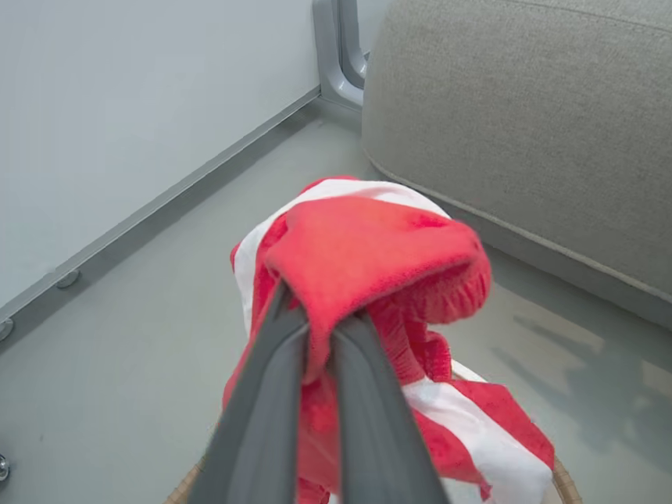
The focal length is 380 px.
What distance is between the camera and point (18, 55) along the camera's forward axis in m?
0.337

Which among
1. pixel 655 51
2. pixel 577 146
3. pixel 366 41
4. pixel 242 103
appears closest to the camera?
pixel 655 51

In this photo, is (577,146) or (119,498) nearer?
(577,146)

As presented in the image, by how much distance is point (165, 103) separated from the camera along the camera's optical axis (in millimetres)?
490

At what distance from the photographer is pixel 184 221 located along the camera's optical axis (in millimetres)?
625

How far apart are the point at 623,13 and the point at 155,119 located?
0.506 metres

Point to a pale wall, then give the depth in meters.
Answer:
[1,129], 0.355 meters

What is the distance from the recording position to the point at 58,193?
0.433 metres

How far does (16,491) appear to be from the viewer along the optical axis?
0.390 m

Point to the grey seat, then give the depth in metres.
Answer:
(586, 129), 0.327 metres

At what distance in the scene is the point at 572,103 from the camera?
1.056 ft

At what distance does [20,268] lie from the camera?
440 mm

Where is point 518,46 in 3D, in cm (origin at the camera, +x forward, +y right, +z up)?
(32.7, 15.8, 17.7)

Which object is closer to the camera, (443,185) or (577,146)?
(577,146)

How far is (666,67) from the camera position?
283 millimetres

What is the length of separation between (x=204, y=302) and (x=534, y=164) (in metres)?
0.436

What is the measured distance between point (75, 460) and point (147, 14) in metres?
0.526

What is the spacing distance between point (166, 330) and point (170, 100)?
315mm

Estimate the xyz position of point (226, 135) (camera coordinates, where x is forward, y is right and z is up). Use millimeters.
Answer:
(604, -175, 192)
